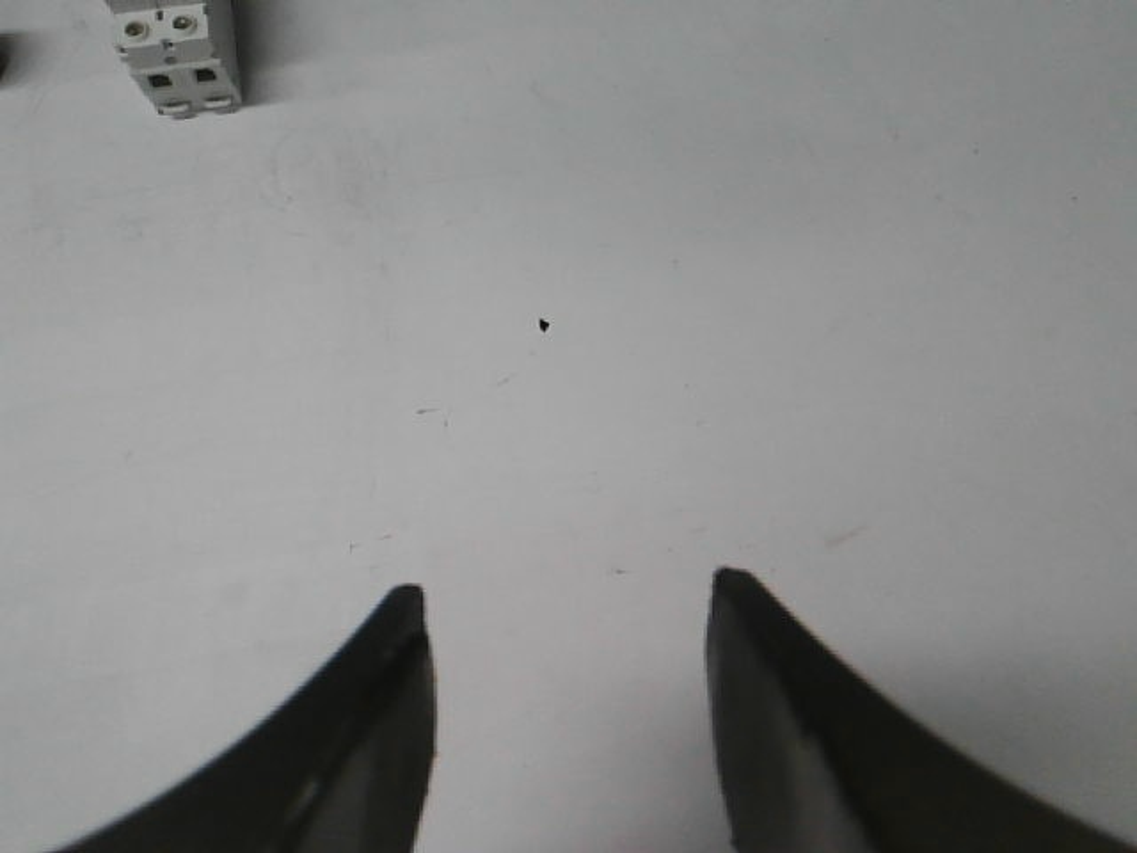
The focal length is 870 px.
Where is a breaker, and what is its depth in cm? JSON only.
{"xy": [174, 50], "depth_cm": 33.8}
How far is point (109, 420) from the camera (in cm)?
33.0
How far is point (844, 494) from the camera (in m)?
0.333
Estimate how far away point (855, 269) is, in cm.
36.6
